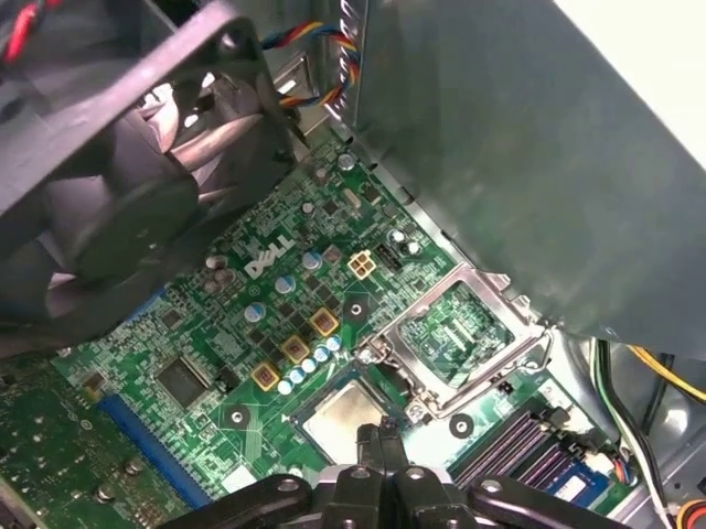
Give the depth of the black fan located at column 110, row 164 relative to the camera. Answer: approximately 9.3 cm
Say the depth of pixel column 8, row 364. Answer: approximately 16.4 cm
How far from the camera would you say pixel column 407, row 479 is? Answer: approximately 10.7 cm
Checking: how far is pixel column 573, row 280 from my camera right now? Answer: approximately 13.9 cm
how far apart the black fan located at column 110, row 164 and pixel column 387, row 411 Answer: approximately 15.5 cm
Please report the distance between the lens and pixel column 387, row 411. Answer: approximately 20.1 cm
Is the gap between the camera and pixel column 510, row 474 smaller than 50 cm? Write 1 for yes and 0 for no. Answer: 1
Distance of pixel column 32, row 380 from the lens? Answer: approximately 16.7 cm
